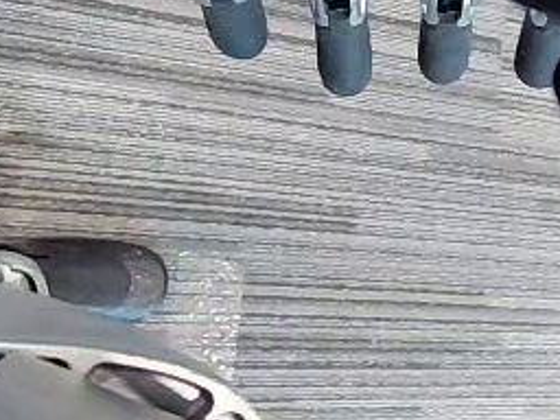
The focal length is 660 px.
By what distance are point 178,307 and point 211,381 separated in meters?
0.36

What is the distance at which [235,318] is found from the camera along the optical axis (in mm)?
568

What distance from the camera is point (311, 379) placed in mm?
577

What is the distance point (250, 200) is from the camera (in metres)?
0.57

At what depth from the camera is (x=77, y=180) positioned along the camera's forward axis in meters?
0.55

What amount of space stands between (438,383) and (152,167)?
313mm

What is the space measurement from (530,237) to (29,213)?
0.43 m

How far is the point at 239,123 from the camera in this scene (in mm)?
573

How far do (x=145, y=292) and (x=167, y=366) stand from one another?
1.127 feet

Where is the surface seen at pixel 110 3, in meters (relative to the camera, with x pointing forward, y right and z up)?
(0.559, -0.132, 0.166)

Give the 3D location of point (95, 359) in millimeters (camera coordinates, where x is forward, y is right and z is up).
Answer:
(179, -44, -36)

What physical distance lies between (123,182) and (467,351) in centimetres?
33.3

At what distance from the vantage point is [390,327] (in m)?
0.59

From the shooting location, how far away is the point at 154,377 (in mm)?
186

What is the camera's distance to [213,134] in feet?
1.87

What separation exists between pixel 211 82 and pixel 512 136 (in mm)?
286

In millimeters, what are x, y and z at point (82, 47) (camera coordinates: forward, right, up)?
(555, -151, 129)

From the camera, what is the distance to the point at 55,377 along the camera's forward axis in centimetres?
16.0
